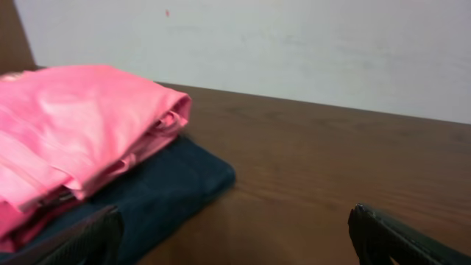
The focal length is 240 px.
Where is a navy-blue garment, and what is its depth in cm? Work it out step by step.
Position in the image: (167, 188)
Edges: (112, 183), (154, 246)
Span in pixels = √((154 − 112)² + (246 − 183)²) = 76 px
Real span ≈ 7.8 cm
Depth = focal length × real span ÷ span in pixels = 240 × 7.8 ÷ 76 = 24.6 cm
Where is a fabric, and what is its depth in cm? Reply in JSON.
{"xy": [90, 117], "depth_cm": 22.6}
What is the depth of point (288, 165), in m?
0.389
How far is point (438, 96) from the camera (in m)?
0.576
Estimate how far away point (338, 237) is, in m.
0.285
